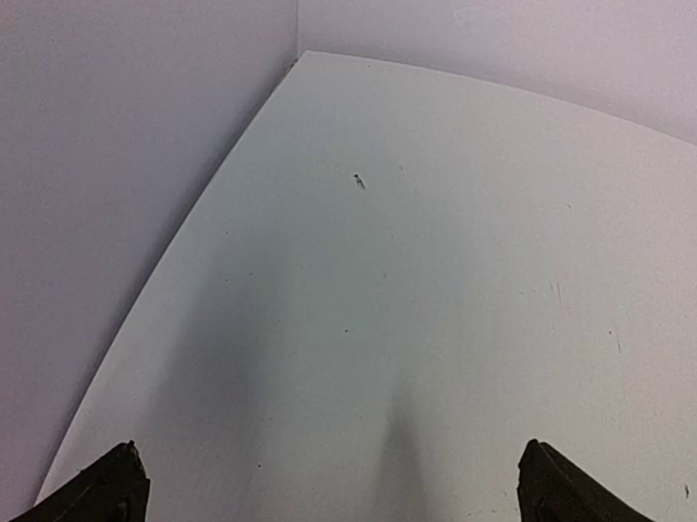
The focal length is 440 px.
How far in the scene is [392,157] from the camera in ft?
0.971

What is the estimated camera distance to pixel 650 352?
20.1cm

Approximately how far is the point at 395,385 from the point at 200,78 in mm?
197

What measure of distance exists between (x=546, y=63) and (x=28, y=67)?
0.431 metres

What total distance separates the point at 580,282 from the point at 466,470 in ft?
0.435

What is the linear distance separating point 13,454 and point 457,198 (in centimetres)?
27.4

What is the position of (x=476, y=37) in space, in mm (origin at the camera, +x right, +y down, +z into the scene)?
(127, -217, 377)

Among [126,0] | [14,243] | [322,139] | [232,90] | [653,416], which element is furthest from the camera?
[322,139]

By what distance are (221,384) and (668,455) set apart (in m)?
0.218

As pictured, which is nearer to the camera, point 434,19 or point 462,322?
point 462,322

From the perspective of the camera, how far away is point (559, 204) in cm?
27.6

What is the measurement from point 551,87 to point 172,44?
374 mm

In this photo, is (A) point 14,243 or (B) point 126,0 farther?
(B) point 126,0

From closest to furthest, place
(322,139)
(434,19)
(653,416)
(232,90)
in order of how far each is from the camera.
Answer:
(653,416) < (232,90) < (322,139) < (434,19)

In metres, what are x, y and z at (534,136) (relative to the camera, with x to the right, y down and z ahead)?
(0.155, -0.103, 0.332)

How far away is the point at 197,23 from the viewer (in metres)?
0.205

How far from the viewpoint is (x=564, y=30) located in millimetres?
348

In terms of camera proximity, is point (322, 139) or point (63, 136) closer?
point (63, 136)

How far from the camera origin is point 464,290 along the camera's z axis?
0.223m

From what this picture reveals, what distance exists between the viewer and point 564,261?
0.791 ft

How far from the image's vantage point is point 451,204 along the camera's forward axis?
0.267 m

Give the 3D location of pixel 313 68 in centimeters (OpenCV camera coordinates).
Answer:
(-3.2, -18.1, 38.3)

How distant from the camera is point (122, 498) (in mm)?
80
